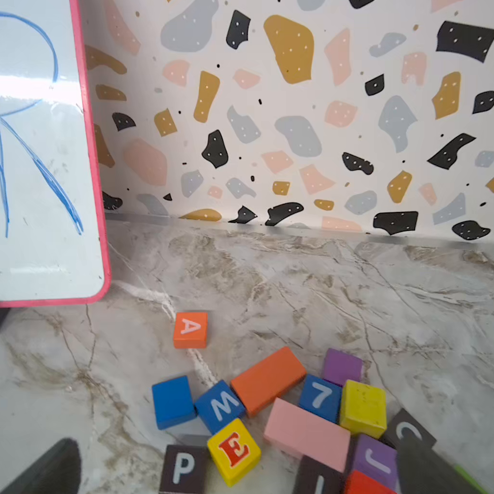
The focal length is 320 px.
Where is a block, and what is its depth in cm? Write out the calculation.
Pixel: (190, 329)
Opposite edges: (190, 312), (190, 348)
Span in pixels = 348 - 312 = 36 px
Physical span ~ 3.2 cm
Depth = focal length * physical span / span in pixels = 320 * 3.2 / 36 = 28.4 cm
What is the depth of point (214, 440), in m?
0.23
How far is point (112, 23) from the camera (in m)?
0.32
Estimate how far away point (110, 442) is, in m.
0.25
